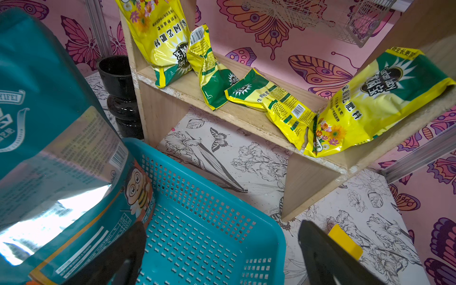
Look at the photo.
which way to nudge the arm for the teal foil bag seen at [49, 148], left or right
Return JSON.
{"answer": "left"}

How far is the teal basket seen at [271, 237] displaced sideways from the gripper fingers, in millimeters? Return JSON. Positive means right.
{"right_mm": 79}

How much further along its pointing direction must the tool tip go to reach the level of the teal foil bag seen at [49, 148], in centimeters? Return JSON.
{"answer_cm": 7.5}

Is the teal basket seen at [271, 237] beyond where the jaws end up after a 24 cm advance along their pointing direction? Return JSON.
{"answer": false}

